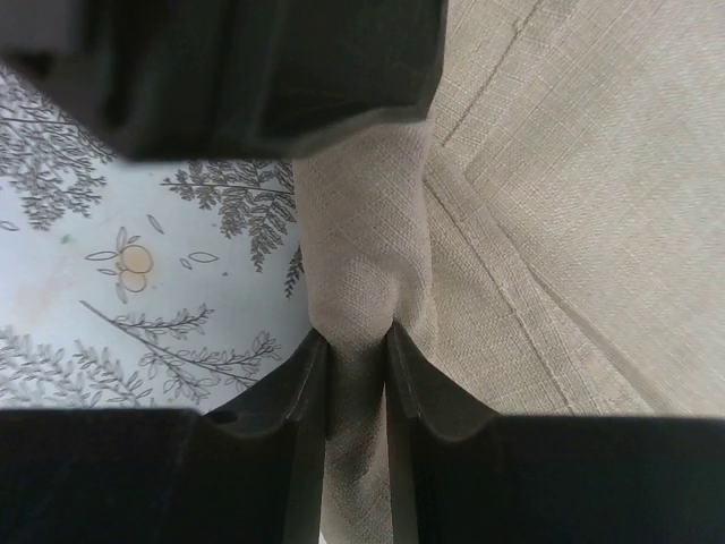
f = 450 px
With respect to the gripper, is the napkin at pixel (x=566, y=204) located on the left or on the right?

right

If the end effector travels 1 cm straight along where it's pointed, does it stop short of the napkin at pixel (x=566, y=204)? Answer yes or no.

yes

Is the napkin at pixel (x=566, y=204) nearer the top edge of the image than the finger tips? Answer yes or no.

yes

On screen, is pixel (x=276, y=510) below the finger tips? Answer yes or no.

yes

